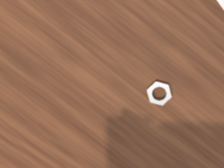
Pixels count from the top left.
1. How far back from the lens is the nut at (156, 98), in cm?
28.4 cm
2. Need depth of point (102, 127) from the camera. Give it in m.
0.301 m
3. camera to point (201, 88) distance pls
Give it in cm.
28.1 cm
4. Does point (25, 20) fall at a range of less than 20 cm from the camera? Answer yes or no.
no
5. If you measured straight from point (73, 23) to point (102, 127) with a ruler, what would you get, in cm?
8.3 cm
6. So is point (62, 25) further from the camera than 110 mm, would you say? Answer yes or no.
yes
